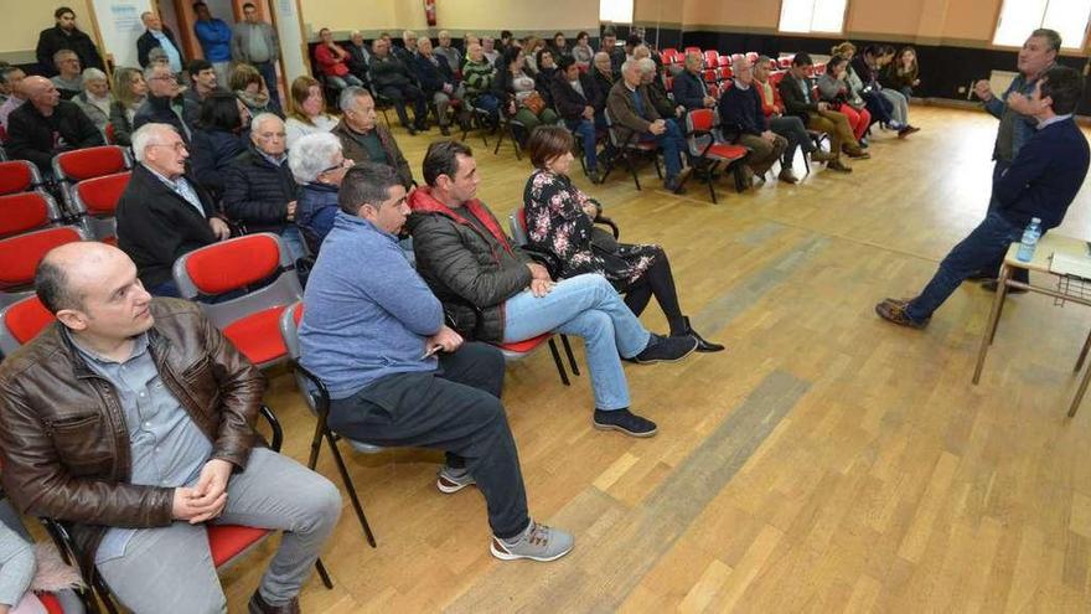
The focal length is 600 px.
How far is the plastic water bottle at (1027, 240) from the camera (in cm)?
275.6
